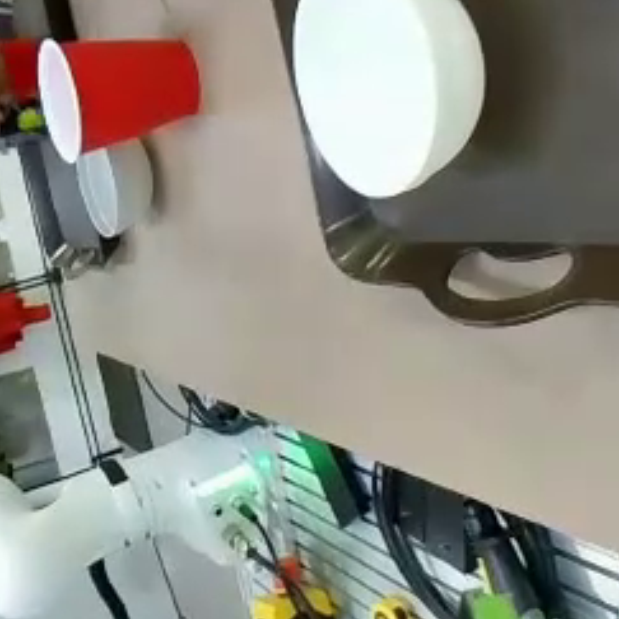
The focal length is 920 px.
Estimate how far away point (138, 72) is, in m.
0.677
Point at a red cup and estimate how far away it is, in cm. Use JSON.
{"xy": [108, 90], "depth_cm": 66.3}
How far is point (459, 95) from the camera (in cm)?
36.2
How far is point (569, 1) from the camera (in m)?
0.337
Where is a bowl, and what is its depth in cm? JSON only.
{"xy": [385, 39], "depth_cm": 37.2}
